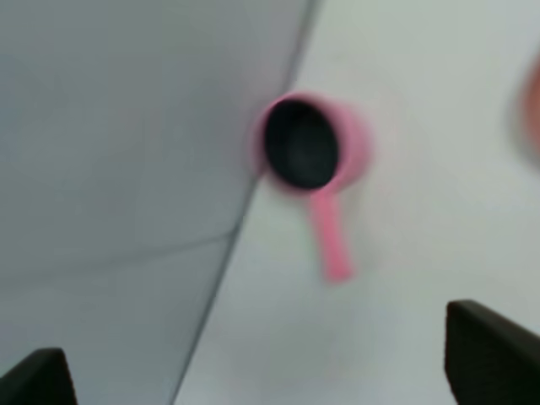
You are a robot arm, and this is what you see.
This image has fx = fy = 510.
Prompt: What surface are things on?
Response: They are on a plain, whitish flat surface next to a grey area.

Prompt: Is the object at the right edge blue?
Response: No, it's orange-red.

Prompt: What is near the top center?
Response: It is a small pink pot or pan with a dark inside and a handle.

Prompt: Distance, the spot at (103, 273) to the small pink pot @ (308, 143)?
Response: Around 21.4 cm, point to point.

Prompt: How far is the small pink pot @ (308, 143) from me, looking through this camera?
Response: About 46.7 cm from the camera.

